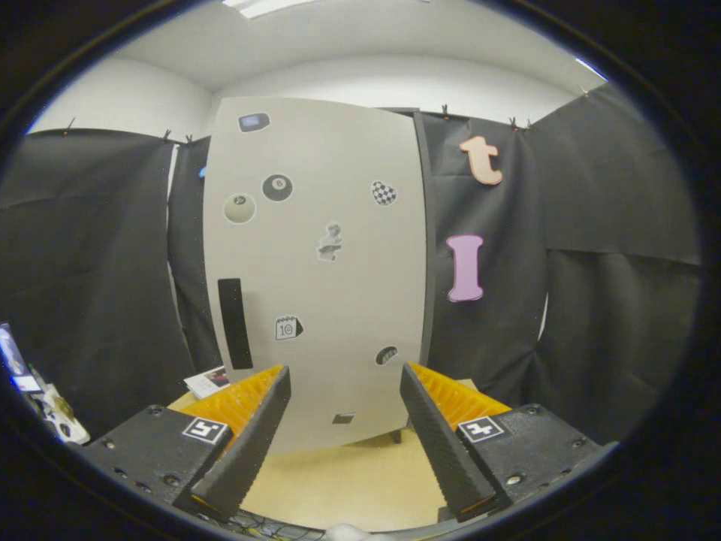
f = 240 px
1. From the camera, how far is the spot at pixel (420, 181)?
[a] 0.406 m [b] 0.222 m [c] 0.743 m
[a] 0.406 m
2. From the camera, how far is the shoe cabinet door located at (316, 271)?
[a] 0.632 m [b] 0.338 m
[b] 0.338 m
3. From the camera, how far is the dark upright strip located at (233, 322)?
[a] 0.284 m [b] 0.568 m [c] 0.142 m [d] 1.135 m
[a] 0.284 m
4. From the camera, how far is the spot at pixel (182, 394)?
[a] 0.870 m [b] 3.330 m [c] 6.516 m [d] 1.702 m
[a] 0.870 m
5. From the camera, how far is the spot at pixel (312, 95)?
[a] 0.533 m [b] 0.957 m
[b] 0.957 m
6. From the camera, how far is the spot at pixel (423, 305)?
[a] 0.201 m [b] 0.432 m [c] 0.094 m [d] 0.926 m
[b] 0.432 m
